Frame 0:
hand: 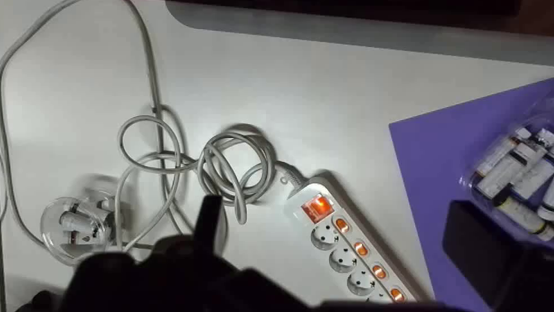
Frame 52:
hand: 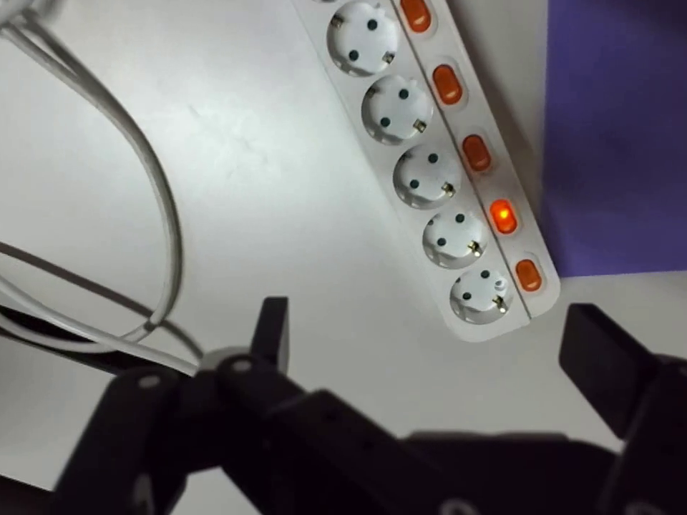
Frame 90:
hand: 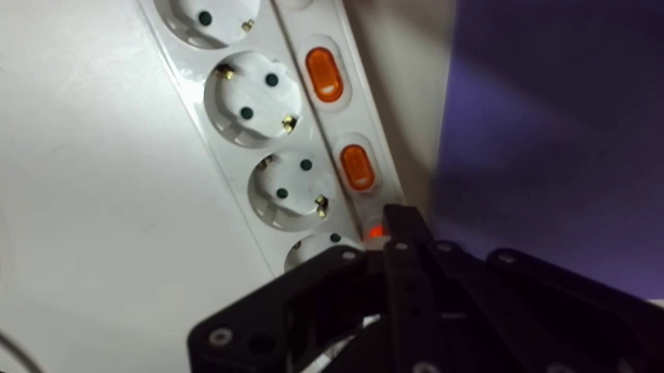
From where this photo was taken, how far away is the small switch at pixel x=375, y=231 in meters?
0.19m

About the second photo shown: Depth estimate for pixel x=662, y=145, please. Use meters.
0.33m

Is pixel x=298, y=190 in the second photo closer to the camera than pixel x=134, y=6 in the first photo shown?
Yep

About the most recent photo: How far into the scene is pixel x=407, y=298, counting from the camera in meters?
0.09m

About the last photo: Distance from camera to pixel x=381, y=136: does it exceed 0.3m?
Nope

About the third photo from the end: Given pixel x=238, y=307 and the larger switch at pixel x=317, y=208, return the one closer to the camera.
Pixel x=238, y=307

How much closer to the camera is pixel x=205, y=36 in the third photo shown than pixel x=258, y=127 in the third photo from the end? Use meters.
0.45m

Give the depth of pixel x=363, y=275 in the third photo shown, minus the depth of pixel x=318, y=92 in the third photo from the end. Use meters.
-0.46m

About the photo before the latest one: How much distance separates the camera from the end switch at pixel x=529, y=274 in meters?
0.33m

